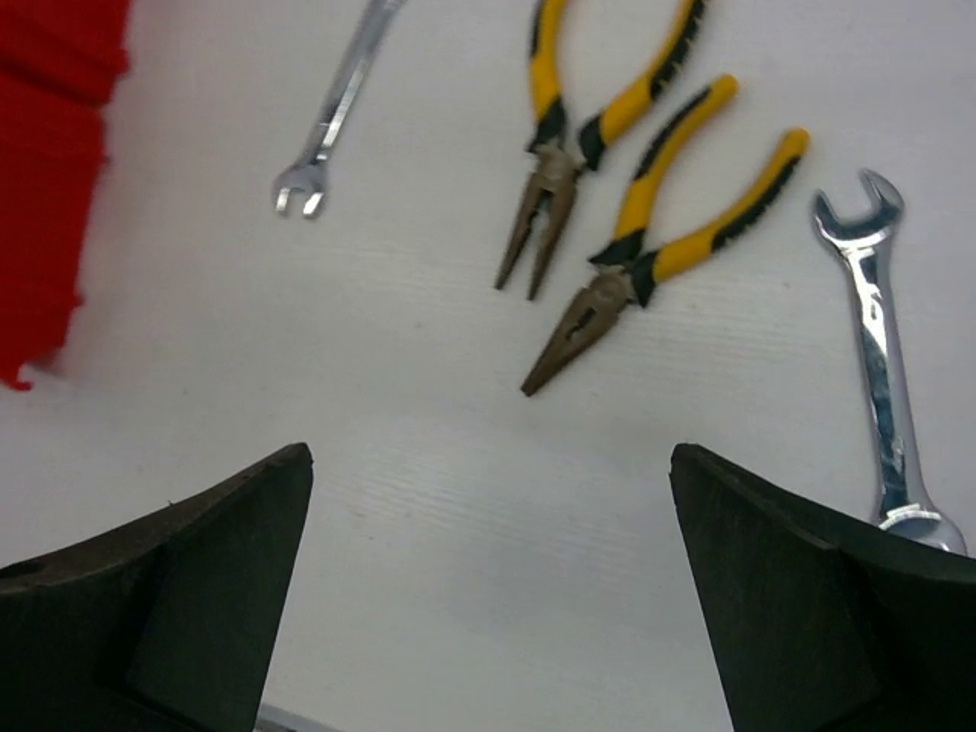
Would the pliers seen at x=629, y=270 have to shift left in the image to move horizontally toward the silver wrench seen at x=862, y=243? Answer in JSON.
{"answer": "no"}
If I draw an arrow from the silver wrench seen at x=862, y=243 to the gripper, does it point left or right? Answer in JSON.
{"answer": "left"}
